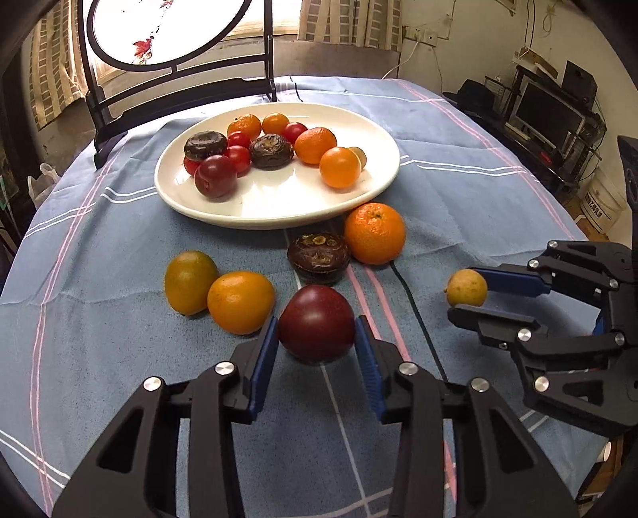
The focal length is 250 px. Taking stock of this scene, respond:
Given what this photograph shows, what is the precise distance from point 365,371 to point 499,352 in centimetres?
12.2

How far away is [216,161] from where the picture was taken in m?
0.185

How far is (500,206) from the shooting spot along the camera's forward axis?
0.777 feet

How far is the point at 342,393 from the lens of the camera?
4.87 inches

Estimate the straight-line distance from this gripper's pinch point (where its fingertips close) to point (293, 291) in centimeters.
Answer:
4.0

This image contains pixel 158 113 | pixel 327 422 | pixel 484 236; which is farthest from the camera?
pixel 158 113

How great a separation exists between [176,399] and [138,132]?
1.670 ft

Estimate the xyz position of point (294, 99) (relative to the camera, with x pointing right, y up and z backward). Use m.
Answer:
(-0.043, 0.326, -0.412)

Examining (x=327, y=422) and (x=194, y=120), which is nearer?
(x=327, y=422)

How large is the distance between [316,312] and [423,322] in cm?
8.5

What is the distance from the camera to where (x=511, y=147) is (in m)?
0.704

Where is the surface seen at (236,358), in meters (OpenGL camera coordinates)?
(-0.031, -0.038, -0.088)

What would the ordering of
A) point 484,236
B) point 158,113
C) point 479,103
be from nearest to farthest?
point 484,236, point 158,113, point 479,103

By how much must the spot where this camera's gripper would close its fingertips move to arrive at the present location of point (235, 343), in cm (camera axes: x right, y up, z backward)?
(-4.8, -1.5, -0.7)

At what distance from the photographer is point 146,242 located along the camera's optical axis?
181 mm

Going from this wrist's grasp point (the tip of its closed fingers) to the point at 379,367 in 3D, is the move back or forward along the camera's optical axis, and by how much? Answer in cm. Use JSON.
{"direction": "back", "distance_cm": 5.0}

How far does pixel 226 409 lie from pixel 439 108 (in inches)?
24.58

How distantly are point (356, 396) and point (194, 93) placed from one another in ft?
1.619

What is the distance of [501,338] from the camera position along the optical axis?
0.092 m

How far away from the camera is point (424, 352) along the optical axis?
14.0cm

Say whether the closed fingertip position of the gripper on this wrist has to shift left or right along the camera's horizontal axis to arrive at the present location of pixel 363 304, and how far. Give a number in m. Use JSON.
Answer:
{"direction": "right", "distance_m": 0.032}

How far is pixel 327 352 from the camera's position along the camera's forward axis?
113mm

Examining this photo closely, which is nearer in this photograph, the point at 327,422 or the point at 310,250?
the point at 327,422

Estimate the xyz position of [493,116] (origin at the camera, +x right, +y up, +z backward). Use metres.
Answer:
(0.855, 0.697, -0.783)

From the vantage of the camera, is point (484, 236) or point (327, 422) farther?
point (484, 236)

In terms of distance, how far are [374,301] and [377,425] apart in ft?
0.268

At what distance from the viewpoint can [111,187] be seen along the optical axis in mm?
217
